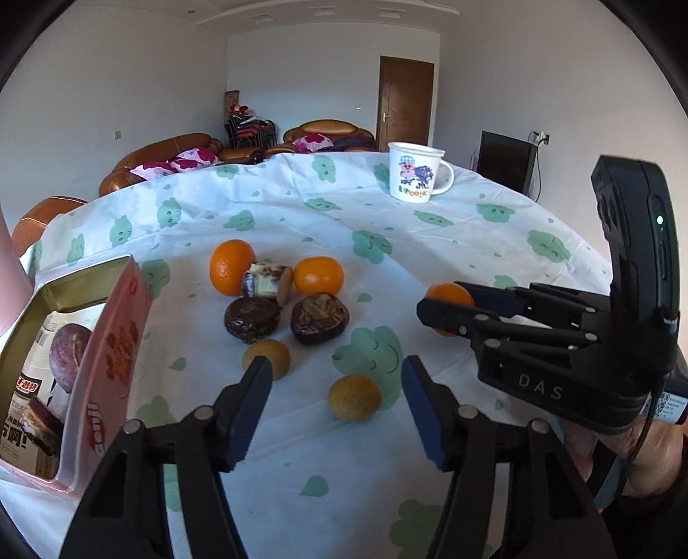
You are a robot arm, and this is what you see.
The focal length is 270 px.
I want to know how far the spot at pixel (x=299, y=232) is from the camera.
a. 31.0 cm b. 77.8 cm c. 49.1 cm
a

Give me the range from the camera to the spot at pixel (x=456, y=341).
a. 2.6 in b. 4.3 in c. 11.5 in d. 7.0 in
d

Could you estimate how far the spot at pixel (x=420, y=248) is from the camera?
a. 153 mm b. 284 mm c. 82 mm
b

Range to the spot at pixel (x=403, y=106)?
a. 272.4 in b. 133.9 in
b

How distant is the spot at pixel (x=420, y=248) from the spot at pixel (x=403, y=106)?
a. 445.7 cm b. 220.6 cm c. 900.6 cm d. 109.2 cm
a

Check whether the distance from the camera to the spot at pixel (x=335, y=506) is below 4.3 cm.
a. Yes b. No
b

